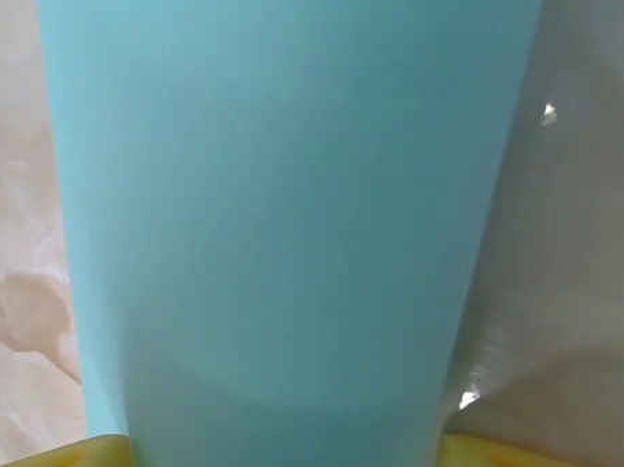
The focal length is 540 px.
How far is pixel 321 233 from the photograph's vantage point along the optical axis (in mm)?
76

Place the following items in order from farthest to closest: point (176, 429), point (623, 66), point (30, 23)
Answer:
point (30, 23), point (176, 429), point (623, 66)

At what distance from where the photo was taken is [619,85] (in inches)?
2.70

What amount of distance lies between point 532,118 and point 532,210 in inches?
0.49

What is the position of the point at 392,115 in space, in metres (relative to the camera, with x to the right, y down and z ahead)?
(0.010, -0.015, 0.071)

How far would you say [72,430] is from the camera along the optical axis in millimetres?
141

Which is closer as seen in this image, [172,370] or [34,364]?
[172,370]

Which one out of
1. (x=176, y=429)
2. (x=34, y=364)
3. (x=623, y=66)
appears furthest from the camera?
(x=34, y=364)

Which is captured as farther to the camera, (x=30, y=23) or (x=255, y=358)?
(x=30, y=23)

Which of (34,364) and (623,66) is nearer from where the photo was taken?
(623,66)

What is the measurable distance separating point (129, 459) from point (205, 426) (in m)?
0.015

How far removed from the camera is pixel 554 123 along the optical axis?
73 mm

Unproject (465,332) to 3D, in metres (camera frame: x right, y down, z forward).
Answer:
(0.024, 0.016, 0.085)

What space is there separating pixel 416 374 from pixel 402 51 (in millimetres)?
48

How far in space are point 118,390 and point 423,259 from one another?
0.060 meters

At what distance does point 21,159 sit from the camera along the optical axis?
0.400 feet

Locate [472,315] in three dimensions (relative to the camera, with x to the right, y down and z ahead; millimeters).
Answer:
(25, 13, 84)

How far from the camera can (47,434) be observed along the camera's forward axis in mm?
148

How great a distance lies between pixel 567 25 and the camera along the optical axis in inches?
2.73

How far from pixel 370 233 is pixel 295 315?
17mm

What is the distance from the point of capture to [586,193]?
0.073 meters

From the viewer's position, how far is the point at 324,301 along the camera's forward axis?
0.079 metres

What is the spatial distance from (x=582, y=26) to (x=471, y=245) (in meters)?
0.031
